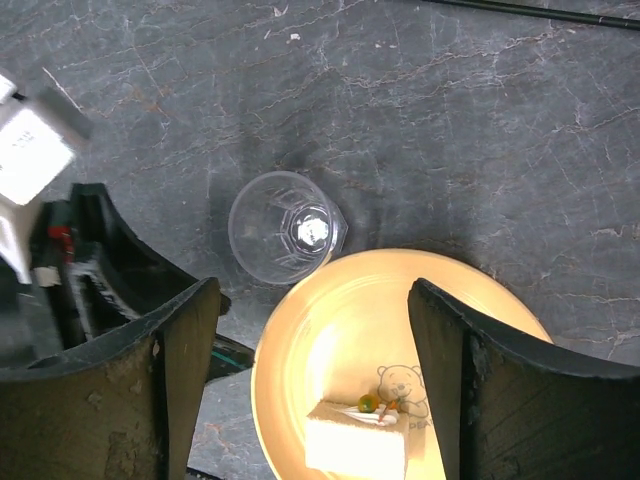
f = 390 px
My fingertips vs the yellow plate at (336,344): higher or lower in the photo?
higher
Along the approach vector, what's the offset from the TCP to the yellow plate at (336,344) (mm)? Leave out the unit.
39
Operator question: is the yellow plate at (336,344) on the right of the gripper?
yes
